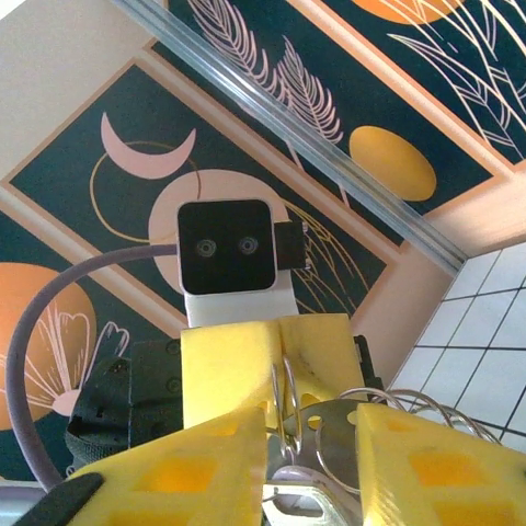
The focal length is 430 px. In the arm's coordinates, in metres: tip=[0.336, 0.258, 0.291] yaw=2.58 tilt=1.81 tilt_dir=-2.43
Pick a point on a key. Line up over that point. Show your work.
Key: at (331, 444)
Going straight down, the gripper lands at: (311, 427)
Error right in the image ≈ -0.007 m (measured in the arm's xy plane; from this camera angle, the point appears right of the landing spot)
Error up in the image ≈ 0.018 m (measured in the arm's xy plane; from this camera angle, the point appears below the landing spot)
Image right, in the arm's axes = (cos(yaw), sin(yaw)) = (cos(2.58), sin(2.58)) = (-0.846, 0.533)
Image up, in the arm's axes = (-sin(yaw), cos(yaw)) = (-0.533, -0.846)
Move = error right × image right + error up × image up = -0.007 × (-0.846, 0.533) + 0.018 × (-0.533, -0.846) = (-0.004, -0.019) m
Target = tip + move = (0.336, 0.258) + (-0.004, -0.019) = (0.332, 0.239) m
Length of the move = √((-0.004)² + (-0.019)²) = 0.019 m
Lined up to begin with (within 0.02 m)? 0.019 < 0.02, so yes
